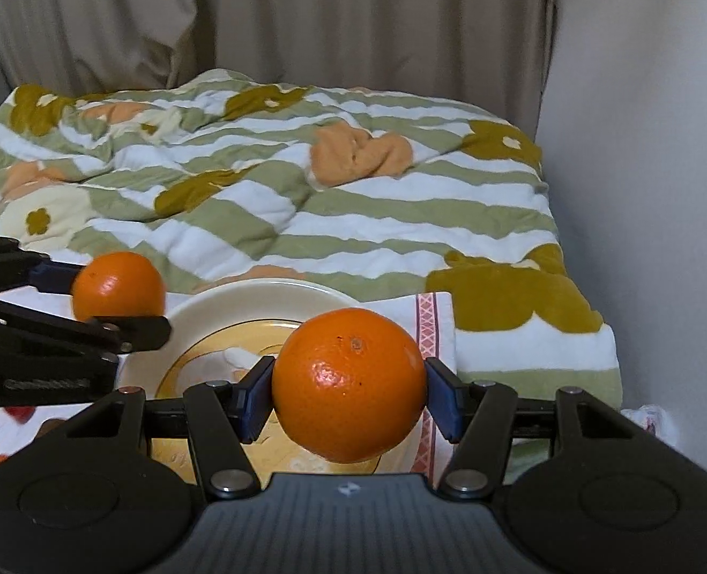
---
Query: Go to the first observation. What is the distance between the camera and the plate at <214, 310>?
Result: Depth: 0.287 m.
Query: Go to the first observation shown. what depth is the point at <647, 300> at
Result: About 0.573 m.
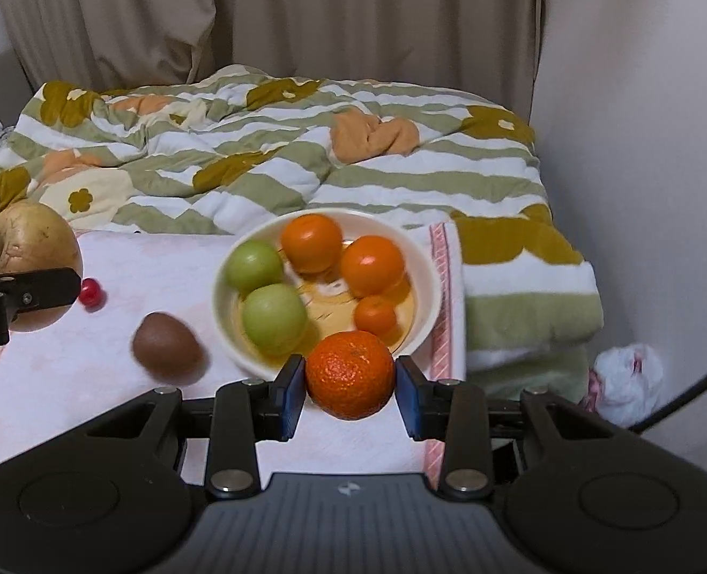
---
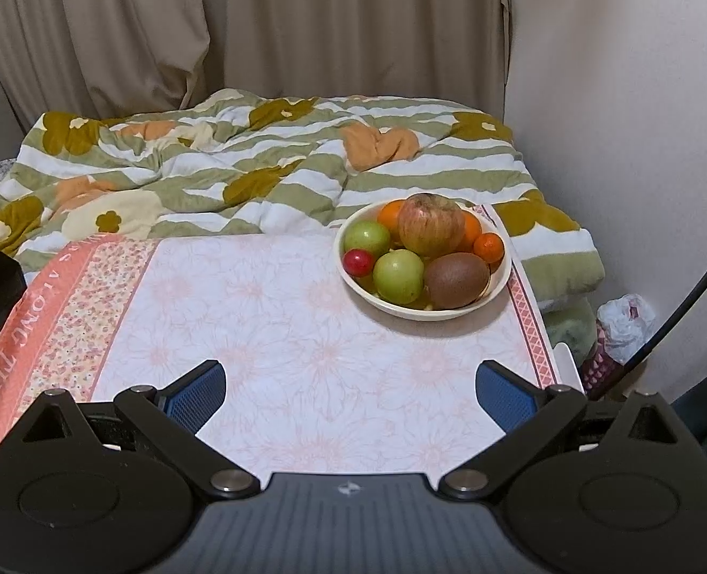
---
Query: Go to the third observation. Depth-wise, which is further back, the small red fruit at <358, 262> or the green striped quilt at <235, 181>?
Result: The green striped quilt is farther.
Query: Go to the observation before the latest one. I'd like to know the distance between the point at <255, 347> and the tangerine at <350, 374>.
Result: Around 0.198 m.
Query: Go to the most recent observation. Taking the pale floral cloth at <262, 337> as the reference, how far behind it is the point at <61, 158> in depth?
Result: Depth difference is 0.564 m.
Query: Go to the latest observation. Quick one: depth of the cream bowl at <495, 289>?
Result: About 0.393 m from the camera.
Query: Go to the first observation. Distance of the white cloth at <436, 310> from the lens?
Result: Roughly 0.331 m.
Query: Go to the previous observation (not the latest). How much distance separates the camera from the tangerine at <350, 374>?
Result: 0.128 m from the camera.
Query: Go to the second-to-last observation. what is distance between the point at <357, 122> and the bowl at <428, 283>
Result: roughly 0.686 m
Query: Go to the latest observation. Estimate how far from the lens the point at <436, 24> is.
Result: 1.254 m or so.
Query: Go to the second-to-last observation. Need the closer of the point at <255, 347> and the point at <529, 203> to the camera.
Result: The point at <255, 347> is nearer the lens.
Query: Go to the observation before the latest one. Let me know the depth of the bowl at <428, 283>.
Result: That's 0.344 m.
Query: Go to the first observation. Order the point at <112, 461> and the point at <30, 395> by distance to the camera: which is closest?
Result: The point at <112, 461>, it seems.
